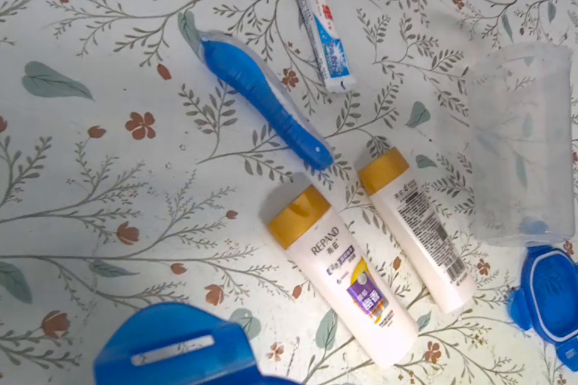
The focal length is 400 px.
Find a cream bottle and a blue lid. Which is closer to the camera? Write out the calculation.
Cream bottle: at (310, 229), depth ~ 24.6 cm
Blue lid: at (546, 304), depth ~ 37.2 cm
Compare the depths: 24.6 < 37.2
Closer: cream bottle
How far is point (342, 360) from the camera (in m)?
0.27
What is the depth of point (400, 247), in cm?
30.8
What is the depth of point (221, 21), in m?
0.27
